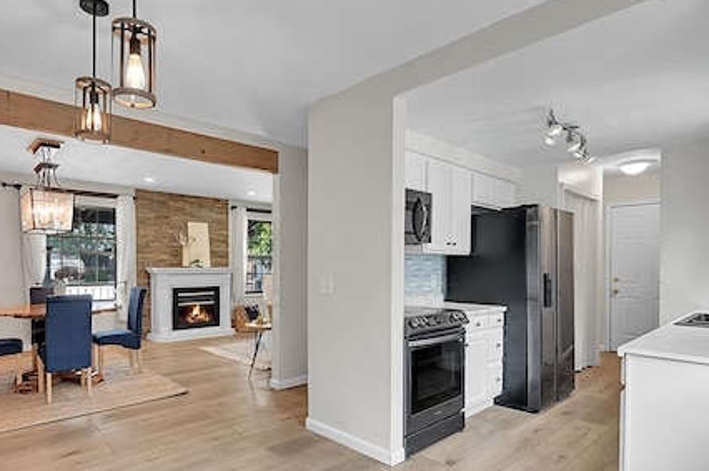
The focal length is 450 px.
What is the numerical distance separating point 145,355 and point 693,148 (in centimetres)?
612

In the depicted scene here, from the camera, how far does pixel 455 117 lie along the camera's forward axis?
3346mm

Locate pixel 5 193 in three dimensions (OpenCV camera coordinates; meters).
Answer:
(-4.73, -0.57, 5.53)

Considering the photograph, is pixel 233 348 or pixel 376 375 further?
pixel 233 348

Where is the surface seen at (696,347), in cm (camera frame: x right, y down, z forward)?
(141, 48, 205)

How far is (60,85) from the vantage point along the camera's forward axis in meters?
2.94

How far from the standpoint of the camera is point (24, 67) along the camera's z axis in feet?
8.65

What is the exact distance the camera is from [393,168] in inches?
113

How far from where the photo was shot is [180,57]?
263cm

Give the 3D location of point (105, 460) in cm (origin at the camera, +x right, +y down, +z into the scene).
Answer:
(-159, 143, 256)

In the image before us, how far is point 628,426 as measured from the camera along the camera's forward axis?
1968 millimetres

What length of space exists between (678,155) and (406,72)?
2.68 metres

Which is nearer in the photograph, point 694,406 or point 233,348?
point 694,406

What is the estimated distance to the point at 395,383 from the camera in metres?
2.79

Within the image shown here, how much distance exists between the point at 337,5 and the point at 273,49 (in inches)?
21.1

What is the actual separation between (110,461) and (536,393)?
3.31 m

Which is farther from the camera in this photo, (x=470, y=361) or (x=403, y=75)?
(x=470, y=361)

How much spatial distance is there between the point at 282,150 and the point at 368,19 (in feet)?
7.76

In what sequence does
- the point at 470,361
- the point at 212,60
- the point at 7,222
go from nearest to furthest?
the point at 212,60 < the point at 470,361 < the point at 7,222

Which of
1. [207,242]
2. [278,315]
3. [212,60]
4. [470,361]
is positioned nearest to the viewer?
[212,60]

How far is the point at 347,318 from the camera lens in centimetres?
306

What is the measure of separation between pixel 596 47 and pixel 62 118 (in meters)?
3.27

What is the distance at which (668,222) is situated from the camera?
4.11 m
